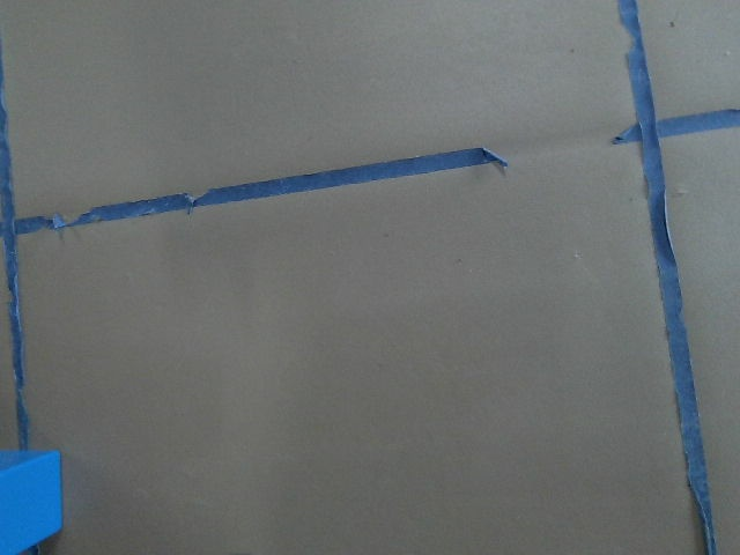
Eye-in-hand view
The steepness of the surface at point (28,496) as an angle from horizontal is 89°.
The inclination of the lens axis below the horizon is 82°.
